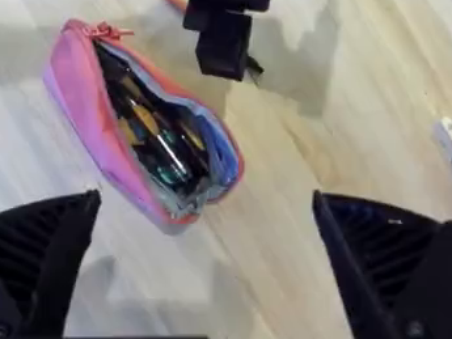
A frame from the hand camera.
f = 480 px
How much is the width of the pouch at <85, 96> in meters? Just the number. 0.104
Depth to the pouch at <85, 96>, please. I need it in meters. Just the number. 0.426
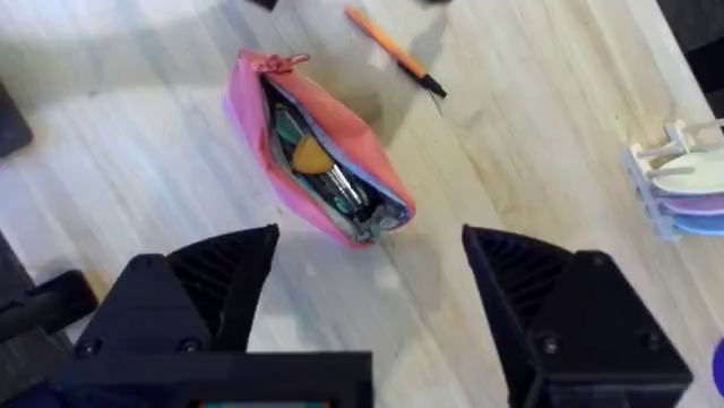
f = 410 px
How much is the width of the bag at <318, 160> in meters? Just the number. 0.103
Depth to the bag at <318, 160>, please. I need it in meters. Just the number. 0.409
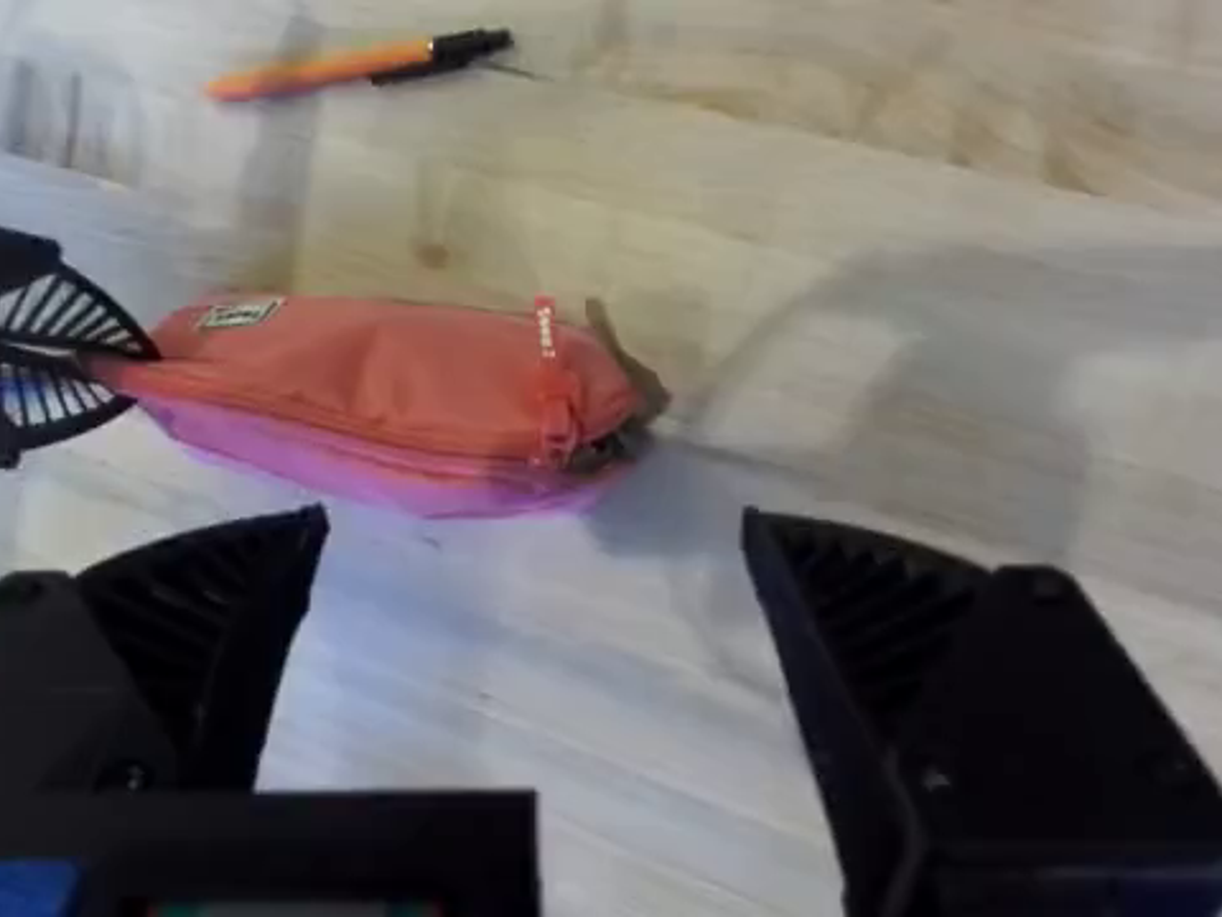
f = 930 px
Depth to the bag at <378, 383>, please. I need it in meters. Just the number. 0.349
